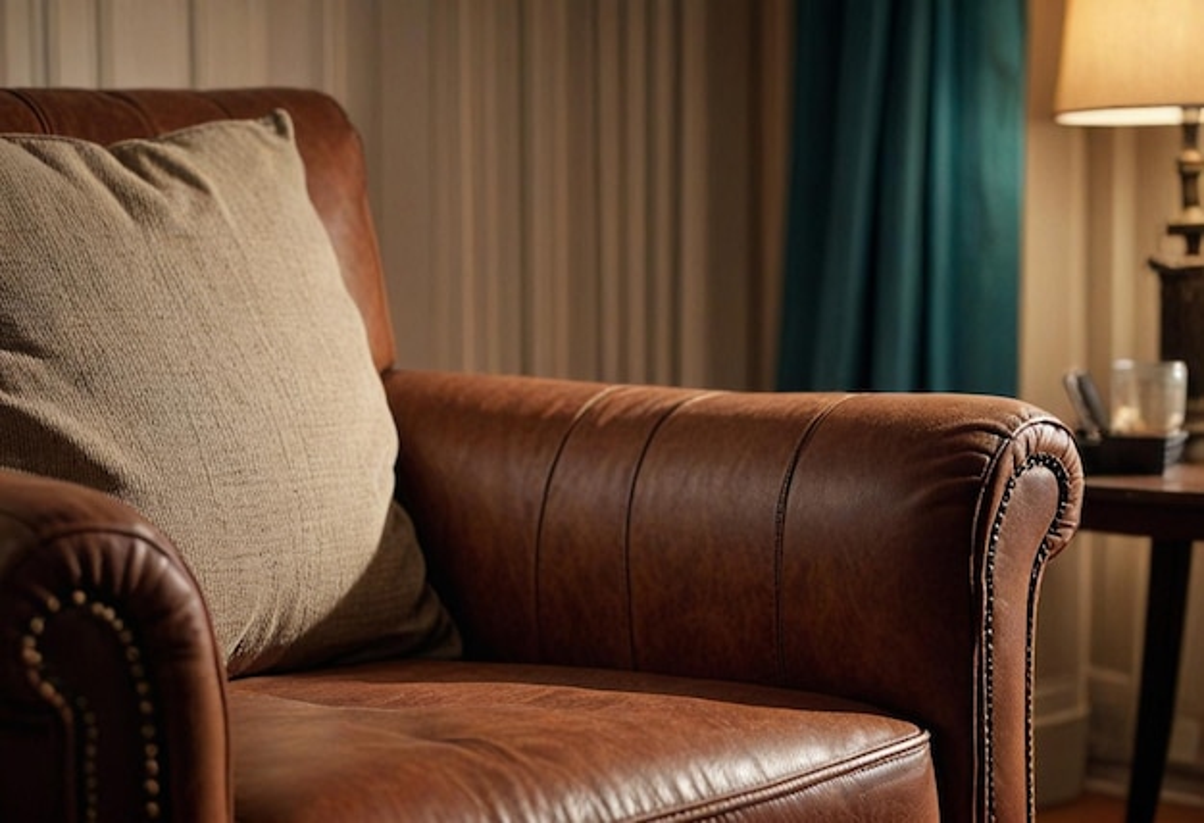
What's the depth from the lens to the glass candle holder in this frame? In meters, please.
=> Roughly 3.04 m from the viewpoint.
